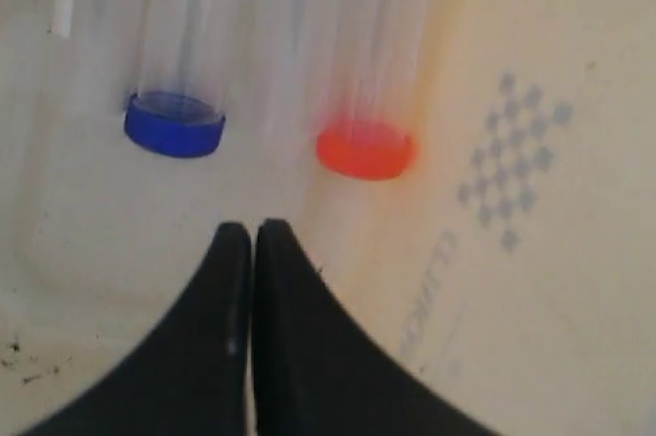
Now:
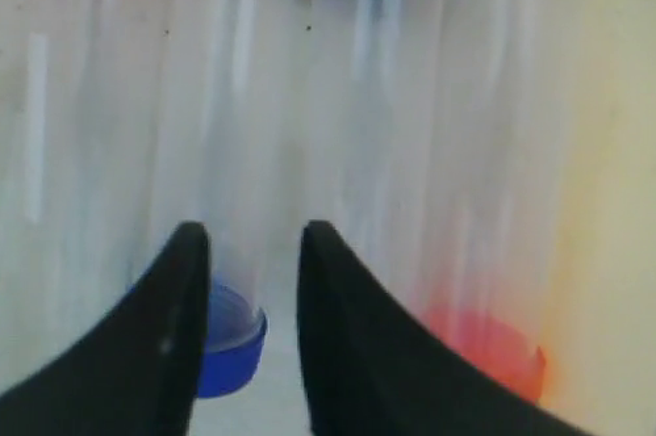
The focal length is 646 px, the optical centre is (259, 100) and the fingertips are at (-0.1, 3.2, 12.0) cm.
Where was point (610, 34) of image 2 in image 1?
out of view
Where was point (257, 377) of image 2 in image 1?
[219, 150]
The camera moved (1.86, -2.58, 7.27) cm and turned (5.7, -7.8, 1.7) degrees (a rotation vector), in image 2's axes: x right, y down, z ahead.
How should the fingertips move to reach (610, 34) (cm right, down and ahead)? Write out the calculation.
Same point in image 1: out of view, so can't triangulate
Depth ≈ 14.9 cm
Right of the camera = (x − centre x) × depth / focal length = (610 − 259) × 14.9 / 646 = 8.1 cm
Down from the camera = (y − centre y) × depth / focal length = (34 − 100) × 14.9 / 646 = -1.5 cm
Offset = (right, down, depth) − fingertips = (8.1, -1.5, 14.9) − (-0.1, 3.2, 12.0) = (8.2, -4.7, 2.9) cm
Would closing now pinch that exact spot? no
